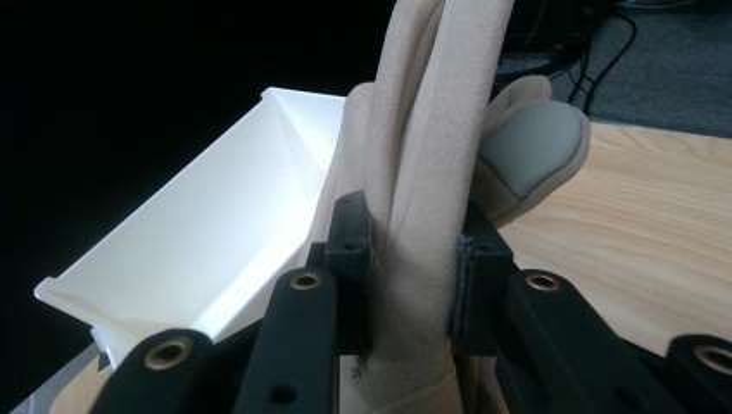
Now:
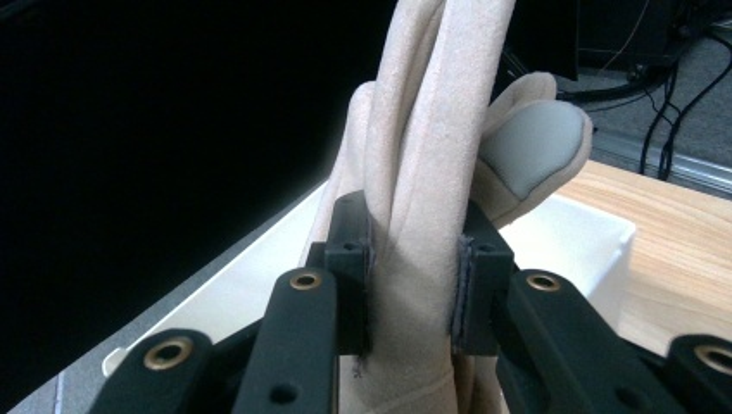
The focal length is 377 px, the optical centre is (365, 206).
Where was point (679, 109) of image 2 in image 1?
[592, 80]
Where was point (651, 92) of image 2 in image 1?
[569, 68]
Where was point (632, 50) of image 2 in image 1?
[548, 31]
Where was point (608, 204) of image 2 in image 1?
hidden
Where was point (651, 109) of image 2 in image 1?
[570, 82]
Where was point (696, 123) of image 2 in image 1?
[607, 90]
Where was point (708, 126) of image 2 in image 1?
[617, 92]
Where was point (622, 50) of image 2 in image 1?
[539, 32]
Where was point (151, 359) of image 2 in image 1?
on the gripper
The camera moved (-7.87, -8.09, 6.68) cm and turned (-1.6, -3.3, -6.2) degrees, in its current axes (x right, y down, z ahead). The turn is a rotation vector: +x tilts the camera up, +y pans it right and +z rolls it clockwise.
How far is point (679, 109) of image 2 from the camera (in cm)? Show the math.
In image 1: (592, 80)
Lens distortion: small
With the camera's turn undone = (592, 80) rotated by (1.6, 3.3, 6.2) degrees = (639, 91)
Shift in x = 639 - 679 = -40 px
Pixels from centre = 639 - 365 = 274 px
Depth = (focal length * move right - pixels from centre * move ahead) / shift = (377 * (-7.87) - 274 * 6.68) / (-40) = (-2966.99 - 1830.32) / (-40) = -4797.31 / (-40) = 119.9 cm
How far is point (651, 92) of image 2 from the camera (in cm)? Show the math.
In image 1: (569, 68)
Lens distortion: small
With the camera's turn undone = (569, 68) rotated by (1.6, 3.3, 6.2) degrees = (615, 76)
Shift in x = 615 - 651 = -36 px
Pixels from centre = 615 - 365 = 250 px
Depth = (focal length * move right - pixels from centre * move ahead) / shift = (377 * (-7.87) - 250 * 6.68) / (-36) = (-2966.99 - 1670) / (-36) = -4636.99 / (-36) = 128.8 cm
